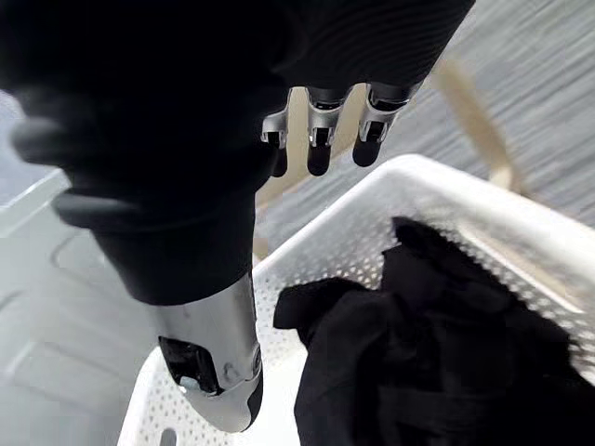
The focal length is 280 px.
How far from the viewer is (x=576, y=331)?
161 mm

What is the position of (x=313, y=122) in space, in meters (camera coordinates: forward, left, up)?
(0.164, -0.014, 0.065)

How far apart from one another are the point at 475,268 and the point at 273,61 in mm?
207

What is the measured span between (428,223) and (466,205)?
0.212 feet

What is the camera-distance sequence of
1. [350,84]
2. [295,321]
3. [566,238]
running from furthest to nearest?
1. [295,321]
2. [566,238]
3. [350,84]

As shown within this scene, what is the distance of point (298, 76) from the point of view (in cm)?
7.0

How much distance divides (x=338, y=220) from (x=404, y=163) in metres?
0.08

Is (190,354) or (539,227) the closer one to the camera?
(190,354)

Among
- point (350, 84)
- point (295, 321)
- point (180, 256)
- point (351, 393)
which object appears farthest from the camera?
point (295, 321)

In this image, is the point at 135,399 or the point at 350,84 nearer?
the point at 350,84

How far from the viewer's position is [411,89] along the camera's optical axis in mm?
110

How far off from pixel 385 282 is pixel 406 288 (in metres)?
0.02

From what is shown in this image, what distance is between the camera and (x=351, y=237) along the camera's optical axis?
28.6 cm

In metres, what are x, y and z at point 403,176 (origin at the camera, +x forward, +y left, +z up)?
(0.238, -0.096, 0.049)

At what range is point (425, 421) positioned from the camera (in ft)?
0.52

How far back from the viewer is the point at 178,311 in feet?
0.21

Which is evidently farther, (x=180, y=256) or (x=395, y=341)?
(x=395, y=341)

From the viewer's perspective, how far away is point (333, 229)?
27.7 centimetres

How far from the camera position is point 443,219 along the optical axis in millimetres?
234

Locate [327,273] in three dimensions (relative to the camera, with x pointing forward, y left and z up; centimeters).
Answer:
(30.8, -4.1, -4.4)

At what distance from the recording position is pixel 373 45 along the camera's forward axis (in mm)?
65

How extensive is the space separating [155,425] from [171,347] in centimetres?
30.1
